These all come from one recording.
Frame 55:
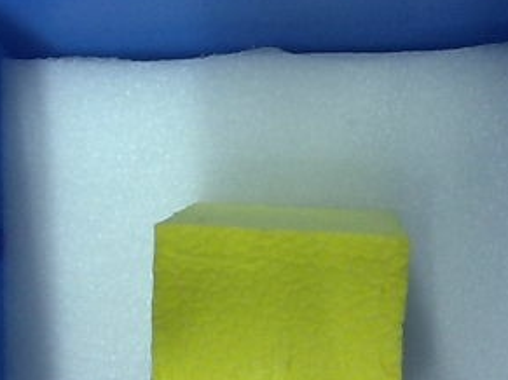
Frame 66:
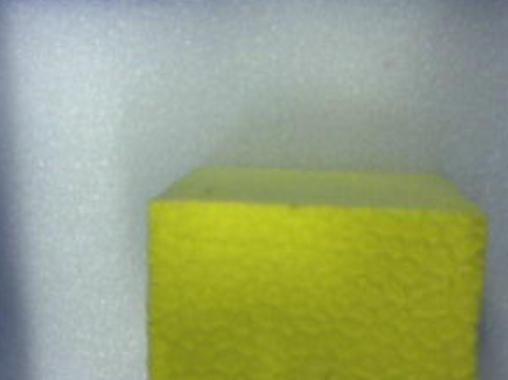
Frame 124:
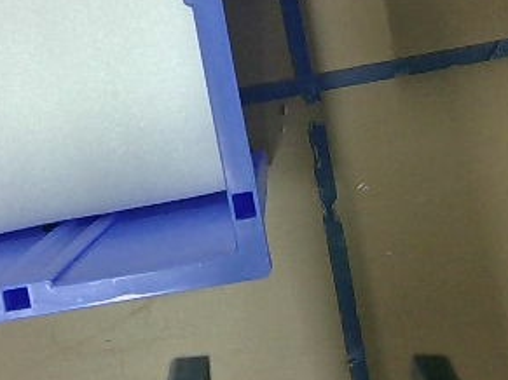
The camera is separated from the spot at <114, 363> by 47 centimeters.
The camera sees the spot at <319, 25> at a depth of 44 centimeters.
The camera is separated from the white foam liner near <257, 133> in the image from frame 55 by 24 centimeters.
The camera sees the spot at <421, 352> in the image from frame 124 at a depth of 46 centimeters.
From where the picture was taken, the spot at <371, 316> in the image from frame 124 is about 46 centimeters away.
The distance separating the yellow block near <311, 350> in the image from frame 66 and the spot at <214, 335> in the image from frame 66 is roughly 2 centimeters.
